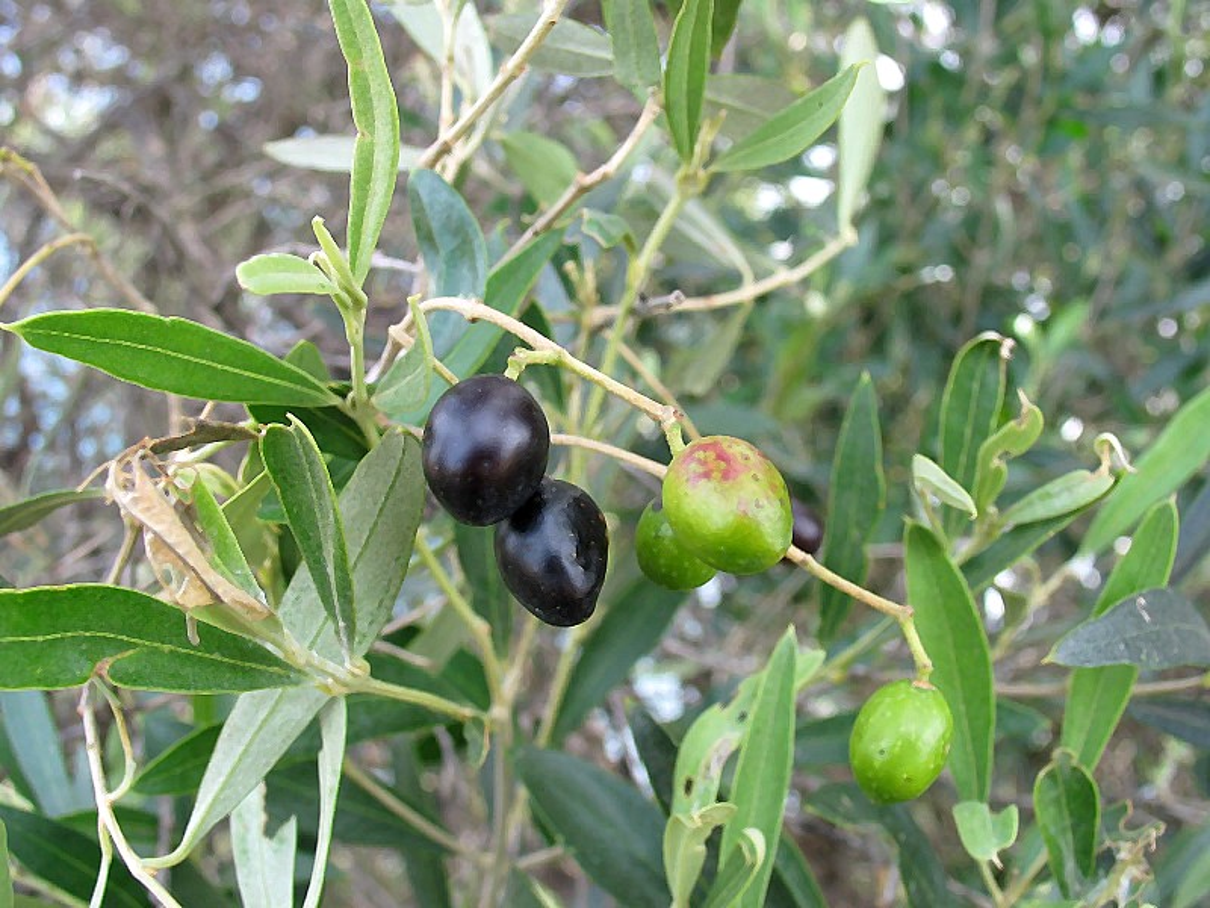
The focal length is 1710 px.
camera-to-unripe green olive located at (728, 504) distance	21.9cm
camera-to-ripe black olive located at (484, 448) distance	21.4cm
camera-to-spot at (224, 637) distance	22.0cm
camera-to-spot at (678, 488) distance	22.4cm
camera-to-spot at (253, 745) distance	23.1cm
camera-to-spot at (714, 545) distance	22.1cm
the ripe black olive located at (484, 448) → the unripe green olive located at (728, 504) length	3.2cm
